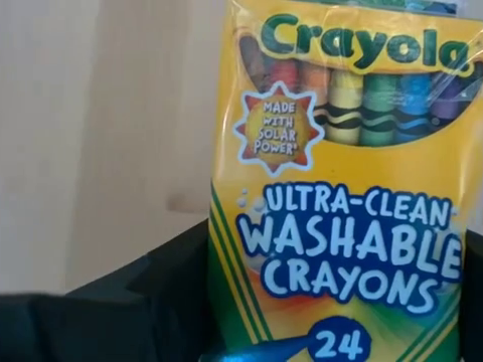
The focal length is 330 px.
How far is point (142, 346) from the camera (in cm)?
6.2
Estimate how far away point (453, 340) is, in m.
0.080
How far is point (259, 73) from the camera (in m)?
0.081
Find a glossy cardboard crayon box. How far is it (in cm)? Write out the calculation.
Location: (351, 172)
Opposite edges: (214, 173), (476, 193)
Span in pixels = sqrt((476 - 214)^2 + (193 - 173)^2) = 263 px
True span: about 6.5 cm
Depth = focal length * true span / span in pixels = 330 * 6.5 / 263 = 8.2 cm
